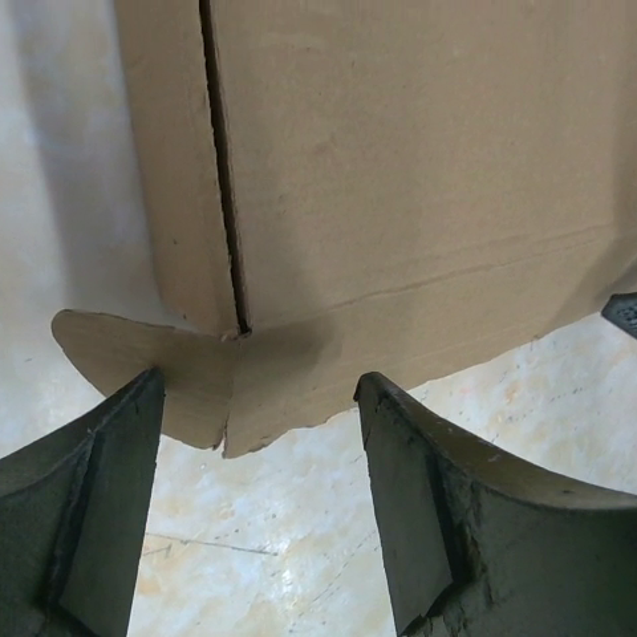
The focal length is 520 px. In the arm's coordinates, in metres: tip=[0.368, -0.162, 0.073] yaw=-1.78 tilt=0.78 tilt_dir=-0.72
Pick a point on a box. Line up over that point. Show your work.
Box: pixel (397, 189)
Where the gripper would land: (267, 386)
Error right in the image ~ 0.035 m
Error up in the image ~ 0.056 m
Image right, in the arm's axes = (cos(yaw), sin(yaw)) = (cos(-1.78), sin(-1.78)) = (-0.208, -0.978)
Image up, in the arm's axes = (-sin(yaw), cos(yaw)) = (0.978, -0.208)
Move = error right * image right + error up * image up = 0.035 * (-0.208, -0.978) + 0.056 * (0.978, -0.208) = (0.047, -0.046) m
New position = tip + move = (0.368, -0.162) + (0.047, -0.046) = (0.415, -0.208) m
Length of the move = sqrt(0.047**2 + (-0.046)**2) = 0.066 m
Lined up before the move (within 0.02 m)? 0.066 >= 0.02, so no
